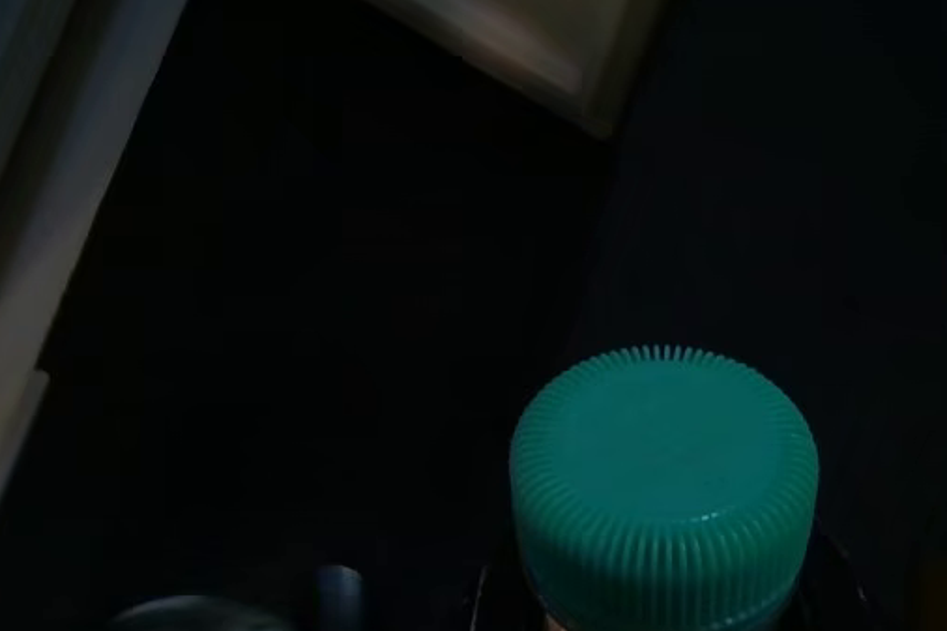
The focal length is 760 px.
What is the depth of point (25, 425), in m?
0.583
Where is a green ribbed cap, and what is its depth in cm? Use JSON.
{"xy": [667, 465], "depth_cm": 6.8}
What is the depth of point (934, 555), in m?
0.583
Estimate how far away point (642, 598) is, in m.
0.065
